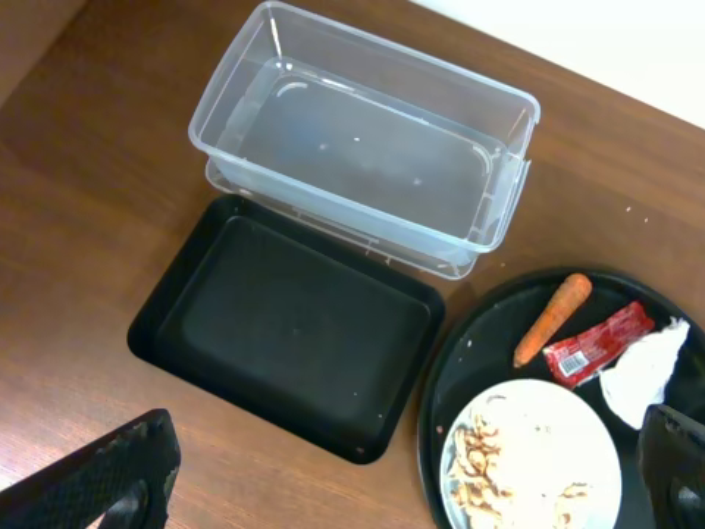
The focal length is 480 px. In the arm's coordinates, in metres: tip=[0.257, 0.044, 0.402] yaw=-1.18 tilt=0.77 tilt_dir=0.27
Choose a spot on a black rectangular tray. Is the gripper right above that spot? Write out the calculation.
Black rectangular tray: at (287, 331)
Spot straight below the gripper: (361, 419)
Offset right in the image: about -0.082 m
Offset up in the image: about 0.088 m
Image right, in the arm's axes = (cos(yaw), sin(yaw)) = (cos(-1.18), sin(-1.18)) = (0.381, -0.925)
Image up, in the arm's axes = (-sin(yaw), cos(yaw)) = (0.925, 0.381)
Move = offset right * image right + offset up * image up = -0.082 * (0.381, -0.925) + 0.088 * (0.925, 0.381) = (0.050, 0.109) m
Target = tip + move = (0.257, 0.044) + (0.050, 0.109) = (0.307, 0.153) m
Length of the move = sqrt(0.050^2 + 0.109^2) = 0.120 m
Lined up (within 0.02 m)? 0.120 >= 0.02, so no
